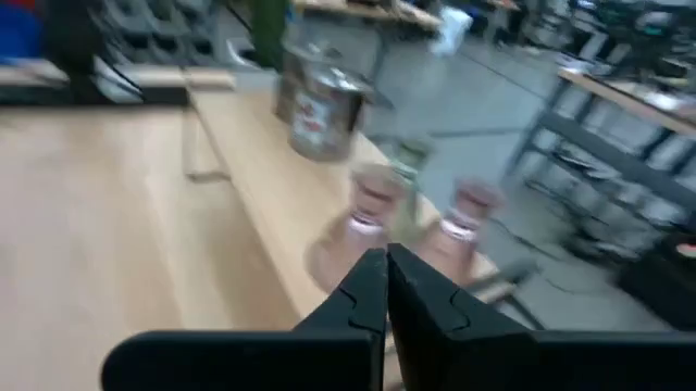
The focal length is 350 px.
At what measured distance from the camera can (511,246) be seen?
2.007m

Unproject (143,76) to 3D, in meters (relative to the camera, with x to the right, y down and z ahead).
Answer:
(-0.426, -0.250, 0.718)

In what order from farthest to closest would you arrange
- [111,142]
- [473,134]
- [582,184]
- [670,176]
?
[473,134] → [582,184] → [670,176] → [111,142]

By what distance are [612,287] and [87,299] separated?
2.371m

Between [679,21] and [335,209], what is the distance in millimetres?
2701

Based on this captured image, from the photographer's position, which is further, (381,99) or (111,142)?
(381,99)

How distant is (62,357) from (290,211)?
0.810 feet

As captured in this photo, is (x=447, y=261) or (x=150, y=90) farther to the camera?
(x=150, y=90)

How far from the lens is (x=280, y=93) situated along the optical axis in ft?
1.473

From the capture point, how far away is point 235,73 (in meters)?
0.546

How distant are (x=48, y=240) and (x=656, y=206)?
299.9 cm

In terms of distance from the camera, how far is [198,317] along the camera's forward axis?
0.382m

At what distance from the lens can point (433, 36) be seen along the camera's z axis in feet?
15.068

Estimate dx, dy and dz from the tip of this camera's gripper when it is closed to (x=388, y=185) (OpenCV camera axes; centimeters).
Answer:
(1.5, -2.8, 13.3)

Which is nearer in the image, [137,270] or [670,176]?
[137,270]

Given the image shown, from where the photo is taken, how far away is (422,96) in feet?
11.502

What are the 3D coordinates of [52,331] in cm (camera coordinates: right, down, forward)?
(-28.4, 12.7, 33.4)

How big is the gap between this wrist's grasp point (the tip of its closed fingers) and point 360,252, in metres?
0.161

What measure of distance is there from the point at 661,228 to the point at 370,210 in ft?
7.890

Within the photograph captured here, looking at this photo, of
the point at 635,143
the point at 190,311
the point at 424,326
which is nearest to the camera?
the point at 424,326

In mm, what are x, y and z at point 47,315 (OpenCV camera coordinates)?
(-298, 115, 344)

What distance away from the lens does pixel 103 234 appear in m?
0.432

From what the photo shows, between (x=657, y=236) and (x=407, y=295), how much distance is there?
2404mm

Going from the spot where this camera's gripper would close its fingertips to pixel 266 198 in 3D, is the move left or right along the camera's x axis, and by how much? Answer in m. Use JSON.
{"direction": "left", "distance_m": 0.091}

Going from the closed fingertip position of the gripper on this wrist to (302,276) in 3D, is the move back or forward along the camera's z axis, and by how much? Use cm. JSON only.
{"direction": "forward", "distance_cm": 16.6}

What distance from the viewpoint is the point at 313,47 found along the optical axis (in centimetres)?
44.9

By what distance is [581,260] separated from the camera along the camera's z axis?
6.781 feet
